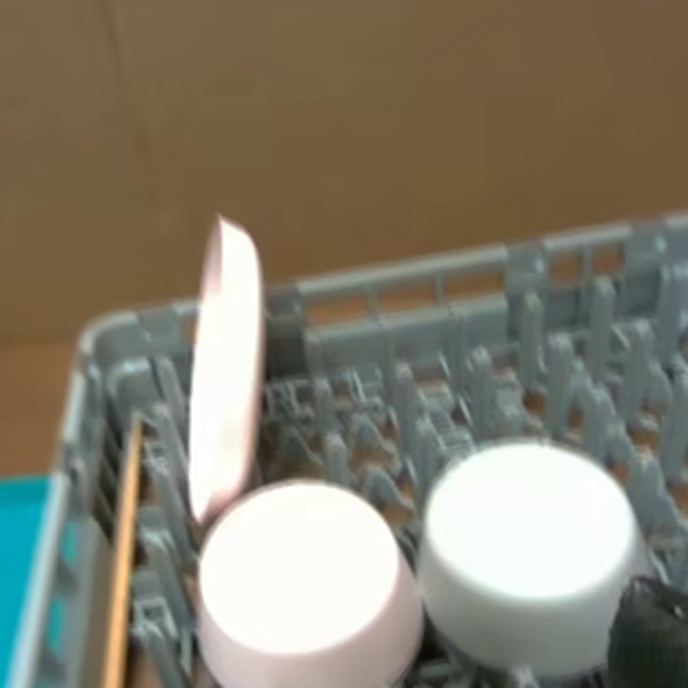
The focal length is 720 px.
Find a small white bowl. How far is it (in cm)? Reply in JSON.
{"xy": [533, 553], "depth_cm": 32.7}
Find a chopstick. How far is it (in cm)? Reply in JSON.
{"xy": [125, 542], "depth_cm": 46.4}
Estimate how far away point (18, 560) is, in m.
0.497
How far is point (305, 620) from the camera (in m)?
0.327
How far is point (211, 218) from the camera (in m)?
0.649
